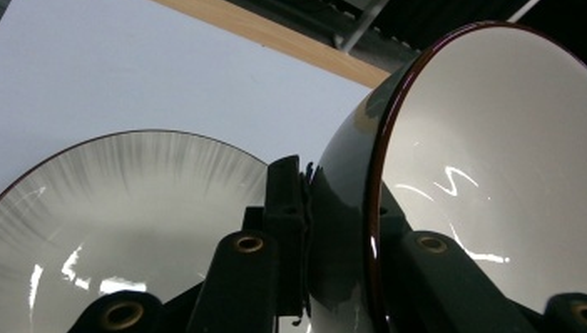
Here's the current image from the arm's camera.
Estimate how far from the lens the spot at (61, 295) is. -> 15.6 cm
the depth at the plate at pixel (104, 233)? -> 18.0 cm
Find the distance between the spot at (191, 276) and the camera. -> 19.1 cm
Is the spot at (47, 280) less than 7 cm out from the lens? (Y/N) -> N
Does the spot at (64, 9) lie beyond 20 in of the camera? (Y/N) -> N
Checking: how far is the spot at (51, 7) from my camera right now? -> 25.7 cm
